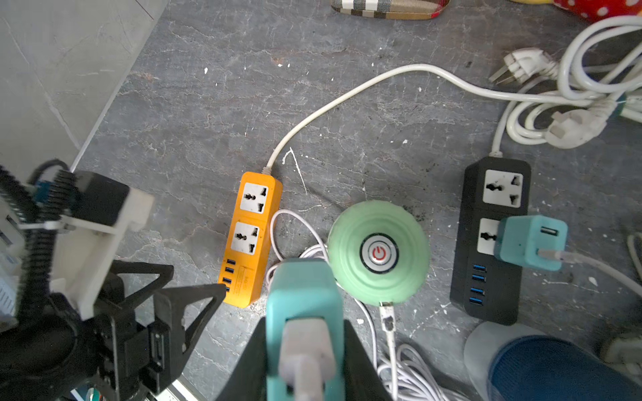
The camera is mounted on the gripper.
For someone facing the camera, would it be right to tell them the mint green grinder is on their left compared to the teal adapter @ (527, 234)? no
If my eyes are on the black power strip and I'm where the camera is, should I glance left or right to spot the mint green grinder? left
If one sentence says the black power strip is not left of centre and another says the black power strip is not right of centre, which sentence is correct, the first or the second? the first
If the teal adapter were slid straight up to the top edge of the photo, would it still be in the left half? no
